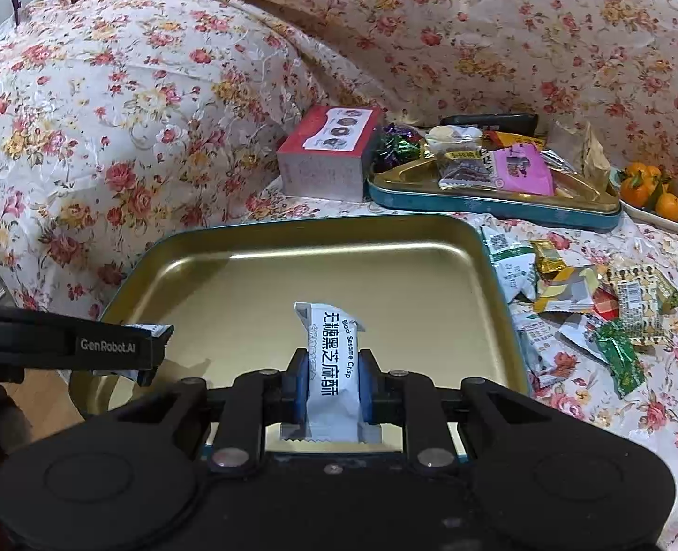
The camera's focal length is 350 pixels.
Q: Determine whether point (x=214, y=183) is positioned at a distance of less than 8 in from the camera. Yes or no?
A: no
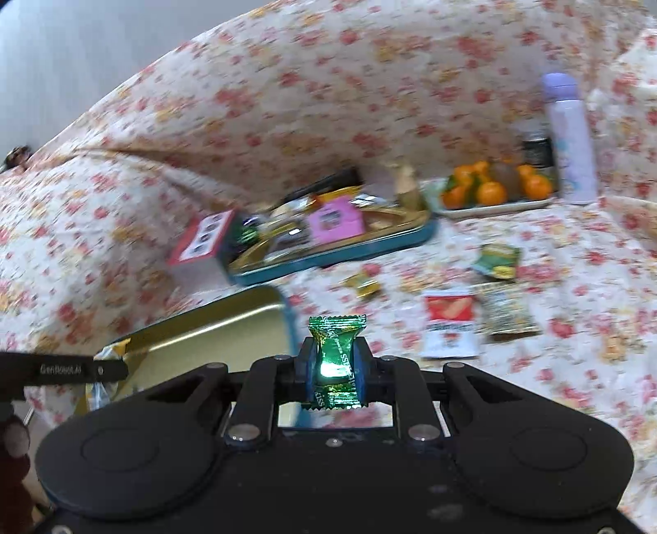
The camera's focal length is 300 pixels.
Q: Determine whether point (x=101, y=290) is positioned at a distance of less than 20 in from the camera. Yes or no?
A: yes
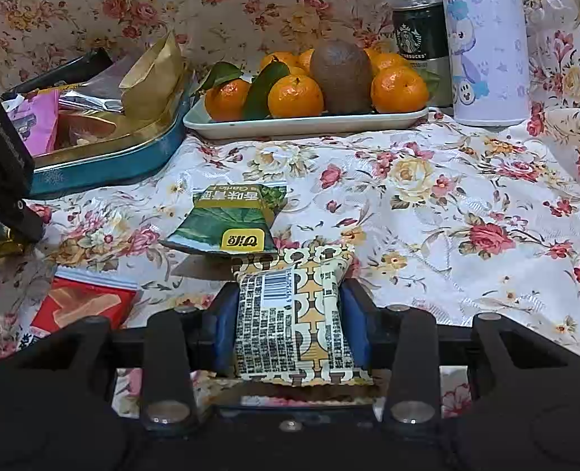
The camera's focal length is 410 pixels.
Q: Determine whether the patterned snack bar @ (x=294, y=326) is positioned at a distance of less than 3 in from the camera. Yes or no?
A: no
